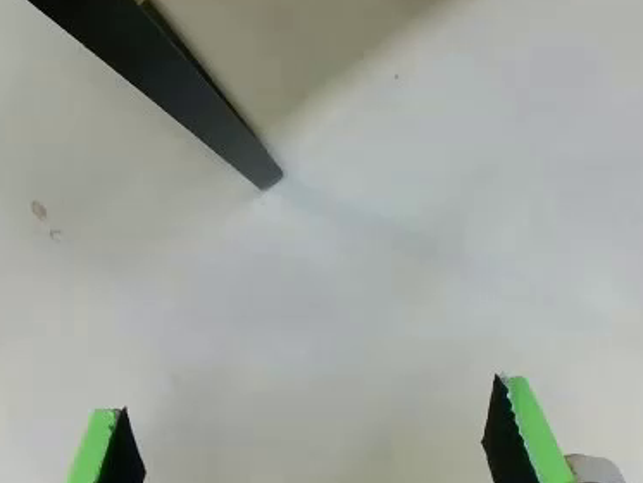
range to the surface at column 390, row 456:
22.9 cm
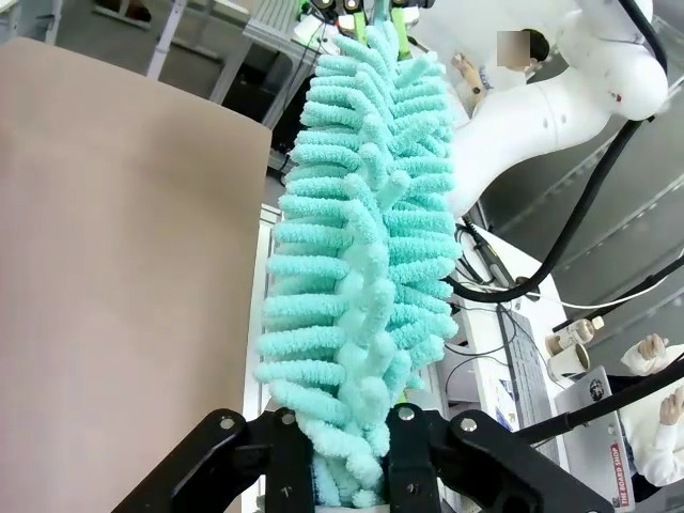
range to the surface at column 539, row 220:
236.8 cm
